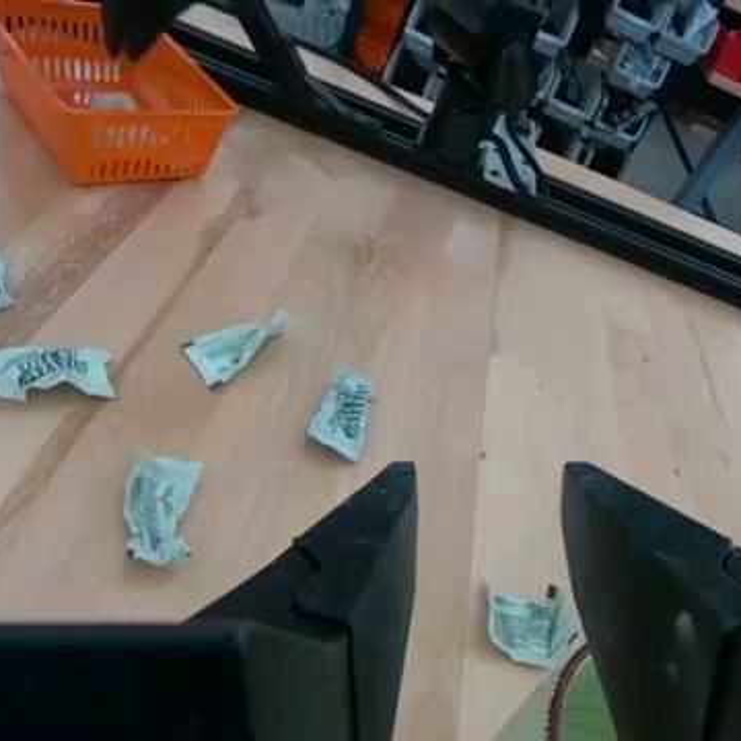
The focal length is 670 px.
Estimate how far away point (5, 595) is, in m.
0.235
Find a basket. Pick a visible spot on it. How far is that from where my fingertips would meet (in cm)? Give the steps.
Where the fingertips would meet: pixel (489, 489), depth ≈ 10.9 cm
Basket: pixel (128, 122), depth ≈ 39.4 cm
Forward = object depth - fingertip depth = 39.4 - 10.9 = 28.5 cm
Right of the fingertips ≈ -18.7 cm
Down from the fingertips ≈ -17.0 cm
Total distance = √(forward² + right² + down²) = √(28.5² + (-18.7)² + (-17.0)²) = 38.1 cm
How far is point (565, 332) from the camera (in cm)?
49.2
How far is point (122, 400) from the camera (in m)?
0.311
